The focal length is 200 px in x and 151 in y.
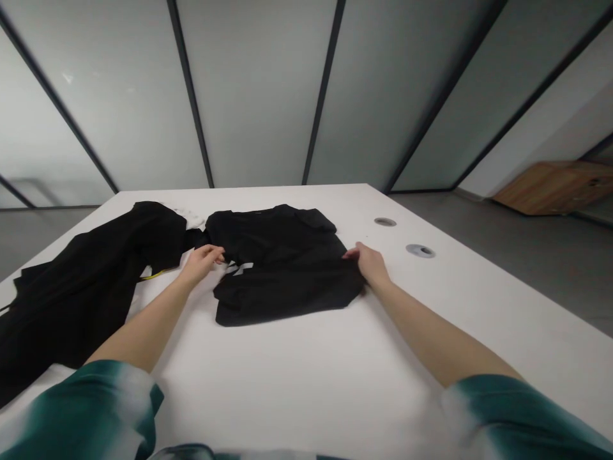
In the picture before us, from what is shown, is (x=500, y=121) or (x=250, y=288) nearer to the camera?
(x=250, y=288)

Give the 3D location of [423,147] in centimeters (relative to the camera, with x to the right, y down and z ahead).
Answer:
(109.1, -107.1, 231.7)

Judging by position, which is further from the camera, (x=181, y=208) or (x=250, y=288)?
(x=181, y=208)

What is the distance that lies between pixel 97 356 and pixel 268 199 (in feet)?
2.462

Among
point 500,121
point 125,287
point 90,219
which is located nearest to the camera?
point 125,287

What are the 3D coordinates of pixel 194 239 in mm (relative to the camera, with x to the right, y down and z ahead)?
(-325, 35, 522)

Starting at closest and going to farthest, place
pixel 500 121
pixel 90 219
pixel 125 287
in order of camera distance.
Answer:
pixel 125 287, pixel 90 219, pixel 500 121

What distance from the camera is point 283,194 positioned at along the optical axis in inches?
34.75

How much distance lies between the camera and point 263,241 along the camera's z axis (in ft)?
1.792

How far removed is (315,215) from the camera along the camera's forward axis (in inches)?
28.80

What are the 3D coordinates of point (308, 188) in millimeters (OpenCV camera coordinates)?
(5, -260, 973)

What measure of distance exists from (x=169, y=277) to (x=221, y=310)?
0.651 ft

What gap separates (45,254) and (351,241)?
888mm

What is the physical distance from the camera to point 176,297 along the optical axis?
0.325 m

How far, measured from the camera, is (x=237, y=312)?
0.344 m

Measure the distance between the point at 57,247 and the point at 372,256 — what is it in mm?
862

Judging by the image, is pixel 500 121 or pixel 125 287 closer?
pixel 125 287

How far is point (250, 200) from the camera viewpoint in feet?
2.663

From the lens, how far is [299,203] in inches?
31.35

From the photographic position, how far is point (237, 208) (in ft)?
2.405

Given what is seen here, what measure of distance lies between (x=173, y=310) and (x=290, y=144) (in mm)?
2009

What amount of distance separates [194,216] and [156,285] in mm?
343

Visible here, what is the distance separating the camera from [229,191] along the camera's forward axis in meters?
0.890
